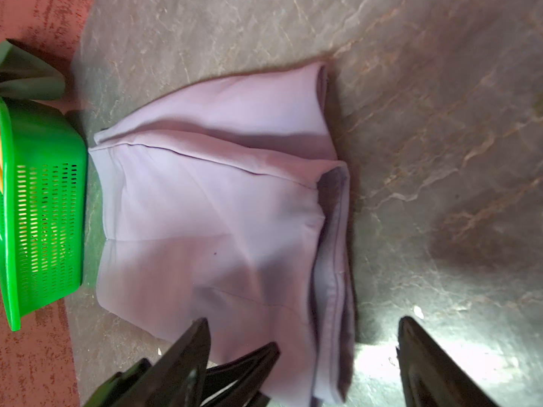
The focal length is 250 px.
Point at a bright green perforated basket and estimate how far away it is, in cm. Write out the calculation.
Location: (37, 211)
Edges: (31, 312), (40, 104)
Size in pixels = sqrt((40 - 31)**2 + (312 - 104)**2) = 208 px
Actual size ~ 33.9 cm
Distance from the camera = focal length * actual size / size in pixels = 250 * 33.9 / 208 = 40.7 cm
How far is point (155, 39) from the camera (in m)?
0.269
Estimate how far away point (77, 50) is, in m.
0.434
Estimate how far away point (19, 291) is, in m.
0.416
